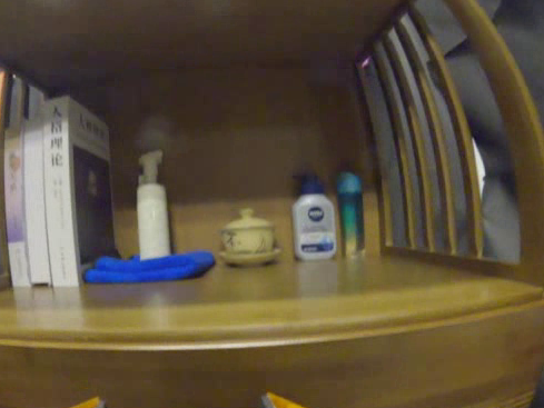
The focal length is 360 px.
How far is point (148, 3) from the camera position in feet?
1.187

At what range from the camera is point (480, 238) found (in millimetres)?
317

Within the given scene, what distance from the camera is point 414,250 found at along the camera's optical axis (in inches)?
17.79

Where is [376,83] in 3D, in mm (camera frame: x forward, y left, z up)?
(574, -191, 242)

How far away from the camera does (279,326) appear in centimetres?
19.6

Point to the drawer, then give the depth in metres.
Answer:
(234, 389), 0.179 metres

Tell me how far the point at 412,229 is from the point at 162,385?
0.397 metres

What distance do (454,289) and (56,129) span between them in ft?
1.605

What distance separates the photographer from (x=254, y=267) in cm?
49.2

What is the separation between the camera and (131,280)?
0.402 metres

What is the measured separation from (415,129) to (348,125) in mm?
202

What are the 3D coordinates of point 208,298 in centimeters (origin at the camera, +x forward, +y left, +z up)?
(28.2, 5.1, -8.9)

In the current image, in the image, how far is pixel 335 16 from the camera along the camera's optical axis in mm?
436

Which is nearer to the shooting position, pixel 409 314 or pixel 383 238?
pixel 409 314

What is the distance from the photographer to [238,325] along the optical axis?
0.652 ft

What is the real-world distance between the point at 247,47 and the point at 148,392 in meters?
0.550

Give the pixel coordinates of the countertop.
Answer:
(234, 306)

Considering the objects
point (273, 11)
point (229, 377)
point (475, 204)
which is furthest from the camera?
point (273, 11)
